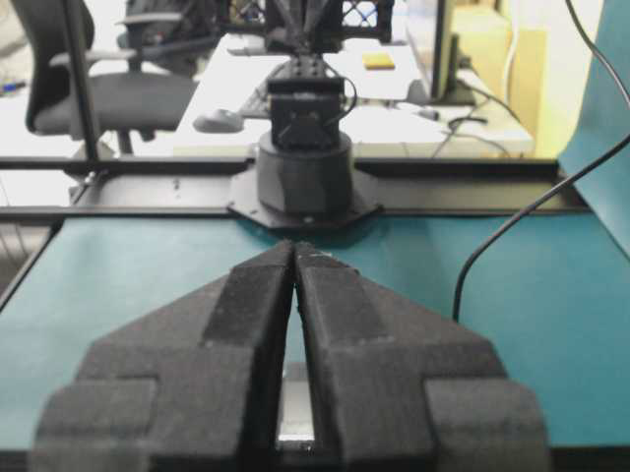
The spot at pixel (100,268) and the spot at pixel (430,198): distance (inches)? 15.7 in.
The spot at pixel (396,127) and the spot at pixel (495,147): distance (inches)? 6.7 in.
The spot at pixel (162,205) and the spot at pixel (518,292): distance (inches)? 16.5 in.
